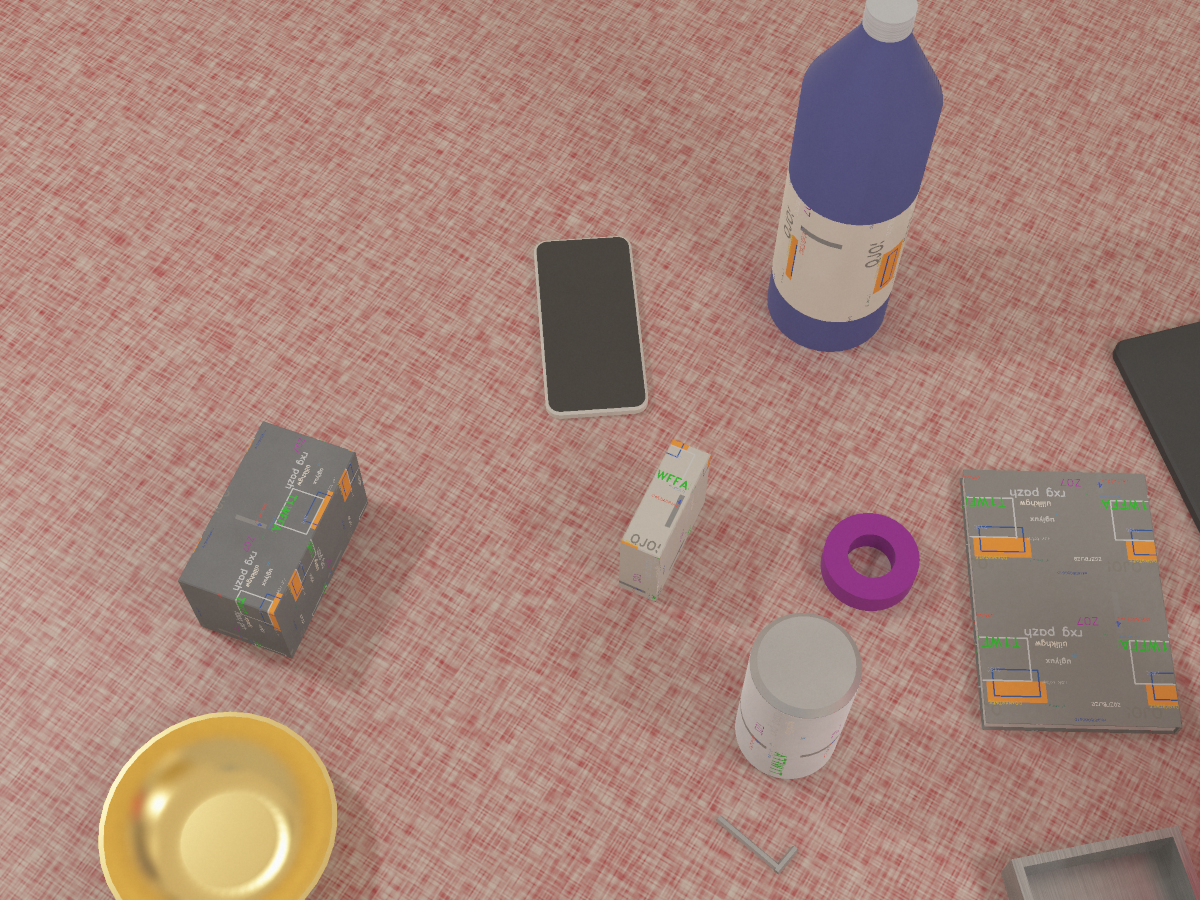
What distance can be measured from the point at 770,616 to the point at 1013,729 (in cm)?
17.3

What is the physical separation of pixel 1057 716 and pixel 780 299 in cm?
34.9

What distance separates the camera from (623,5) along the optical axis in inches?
55.16

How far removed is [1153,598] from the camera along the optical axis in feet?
3.719

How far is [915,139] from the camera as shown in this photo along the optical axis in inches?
40.94

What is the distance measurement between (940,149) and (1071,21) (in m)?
0.179

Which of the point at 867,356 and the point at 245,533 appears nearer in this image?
the point at 245,533

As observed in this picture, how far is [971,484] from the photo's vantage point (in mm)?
1174

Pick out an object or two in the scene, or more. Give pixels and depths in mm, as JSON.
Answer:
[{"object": "phone", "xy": [590, 328], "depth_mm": 1240}, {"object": "hex key", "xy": [758, 850], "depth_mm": 1060}]

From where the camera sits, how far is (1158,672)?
43.64 inches

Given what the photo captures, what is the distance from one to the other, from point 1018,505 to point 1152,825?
22.8 centimetres

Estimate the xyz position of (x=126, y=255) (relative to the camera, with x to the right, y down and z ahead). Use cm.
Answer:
(-35.6, -14.6, 127.8)

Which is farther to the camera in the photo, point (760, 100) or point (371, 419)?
point (760, 100)

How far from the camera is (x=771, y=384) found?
1227 millimetres

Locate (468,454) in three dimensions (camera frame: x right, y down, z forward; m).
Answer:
(-0.093, 0.003, 1.198)

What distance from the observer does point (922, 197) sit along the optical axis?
1.309m

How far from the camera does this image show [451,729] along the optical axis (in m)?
1.101

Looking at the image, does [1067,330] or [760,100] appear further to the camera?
[760,100]
